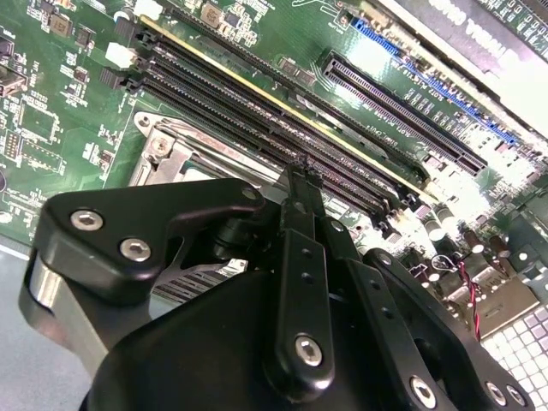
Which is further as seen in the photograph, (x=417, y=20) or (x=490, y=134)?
(x=490, y=134)

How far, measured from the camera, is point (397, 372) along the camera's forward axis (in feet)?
0.217

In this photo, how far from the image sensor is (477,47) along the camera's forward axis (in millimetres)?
75

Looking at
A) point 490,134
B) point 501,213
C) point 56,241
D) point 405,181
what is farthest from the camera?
point 501,213

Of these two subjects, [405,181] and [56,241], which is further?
[405,181]

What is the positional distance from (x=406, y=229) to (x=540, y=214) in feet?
0.227

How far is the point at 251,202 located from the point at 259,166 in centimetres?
6.5

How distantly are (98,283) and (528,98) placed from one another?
0.347 ft

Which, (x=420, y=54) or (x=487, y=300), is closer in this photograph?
(x=420, y=54)

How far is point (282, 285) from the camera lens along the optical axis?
78 mm

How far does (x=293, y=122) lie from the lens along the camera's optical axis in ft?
0.506

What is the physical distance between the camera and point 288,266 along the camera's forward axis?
84 mm

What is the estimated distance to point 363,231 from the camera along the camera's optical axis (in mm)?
193

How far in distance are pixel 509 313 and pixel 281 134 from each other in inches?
6.05

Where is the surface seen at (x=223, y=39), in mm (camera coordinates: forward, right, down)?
(139, -20, -68)

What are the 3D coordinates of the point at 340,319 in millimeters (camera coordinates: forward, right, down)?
(87, 17, 30)

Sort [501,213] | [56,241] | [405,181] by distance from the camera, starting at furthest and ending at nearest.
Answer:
[501,213]
[405,181]
[56,241]

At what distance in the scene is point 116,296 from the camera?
69mm

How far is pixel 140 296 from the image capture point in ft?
0.236

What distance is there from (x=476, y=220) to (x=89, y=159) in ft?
0.692

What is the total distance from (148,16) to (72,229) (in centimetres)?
8.9

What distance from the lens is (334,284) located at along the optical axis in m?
0.103

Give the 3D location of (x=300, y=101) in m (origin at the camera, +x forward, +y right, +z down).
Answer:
(0.136, 0.011, -0.041)
